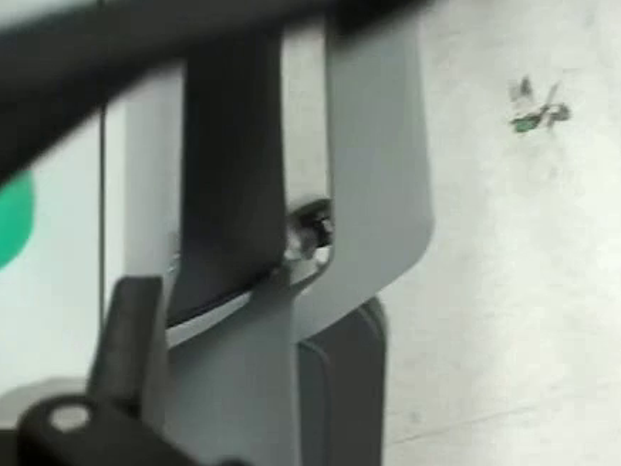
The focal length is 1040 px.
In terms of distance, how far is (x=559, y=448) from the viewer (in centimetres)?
141.4

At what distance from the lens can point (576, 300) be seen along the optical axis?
53.58 inches

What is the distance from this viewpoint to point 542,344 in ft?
4.512

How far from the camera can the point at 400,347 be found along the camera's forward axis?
1376mm

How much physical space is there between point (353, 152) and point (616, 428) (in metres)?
0.919

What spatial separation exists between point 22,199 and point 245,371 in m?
0.239

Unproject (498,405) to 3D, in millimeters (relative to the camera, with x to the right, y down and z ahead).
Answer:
(247, 228, 1398)

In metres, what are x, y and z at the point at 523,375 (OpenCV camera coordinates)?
(0.279, 0.187, 1.387)

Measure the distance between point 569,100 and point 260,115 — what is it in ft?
1.966

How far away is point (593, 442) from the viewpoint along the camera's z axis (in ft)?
4.632

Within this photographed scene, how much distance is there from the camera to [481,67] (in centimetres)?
128.9

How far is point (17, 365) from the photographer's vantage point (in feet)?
1.649

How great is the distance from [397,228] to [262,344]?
0.116 meters

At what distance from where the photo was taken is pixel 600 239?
1.341m

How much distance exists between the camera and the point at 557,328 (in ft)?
4.497

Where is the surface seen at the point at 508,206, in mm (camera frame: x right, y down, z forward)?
(249, -34, 1330)
